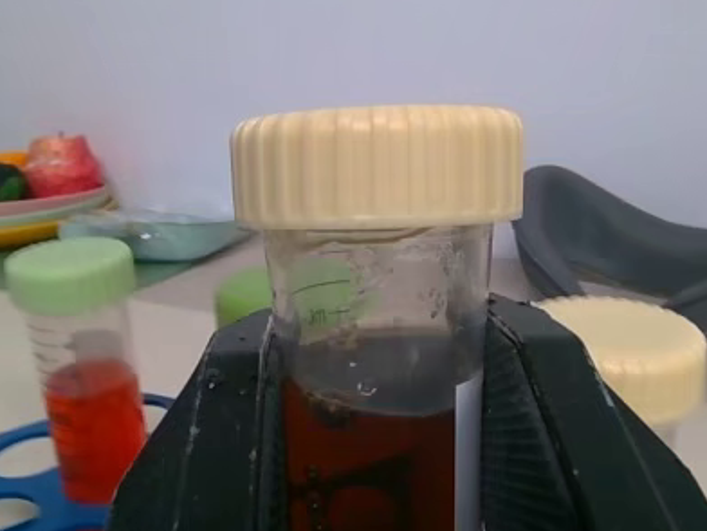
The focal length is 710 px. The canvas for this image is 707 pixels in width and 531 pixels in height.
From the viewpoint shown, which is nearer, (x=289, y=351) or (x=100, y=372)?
(x=289, y=351)

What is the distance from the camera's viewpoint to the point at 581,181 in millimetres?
508

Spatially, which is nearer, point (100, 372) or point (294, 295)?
point (294, 295)

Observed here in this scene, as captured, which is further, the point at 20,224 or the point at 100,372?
the point at 20,224

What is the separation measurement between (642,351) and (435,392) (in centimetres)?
6.3

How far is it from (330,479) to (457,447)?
1.5 cm

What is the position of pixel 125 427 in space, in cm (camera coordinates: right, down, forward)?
(-6.6, 4.7, 20.2)

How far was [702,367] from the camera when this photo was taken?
0.415 feet

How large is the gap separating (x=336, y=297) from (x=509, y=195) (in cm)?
2.2

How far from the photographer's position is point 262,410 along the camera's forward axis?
0.228 feet

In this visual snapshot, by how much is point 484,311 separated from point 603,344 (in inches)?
2.15

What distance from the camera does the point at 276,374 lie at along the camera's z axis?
0.08m

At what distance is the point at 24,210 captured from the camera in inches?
24.64

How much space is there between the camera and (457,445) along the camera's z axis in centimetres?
8.0

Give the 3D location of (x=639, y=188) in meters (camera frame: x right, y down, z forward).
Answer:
(0.203, -0.055, 0.528)

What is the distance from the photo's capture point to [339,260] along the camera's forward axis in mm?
74

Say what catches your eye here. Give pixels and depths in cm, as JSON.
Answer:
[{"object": "dark brown tube", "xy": [377, 450], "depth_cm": 7.7}]

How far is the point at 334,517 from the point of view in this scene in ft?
0.26
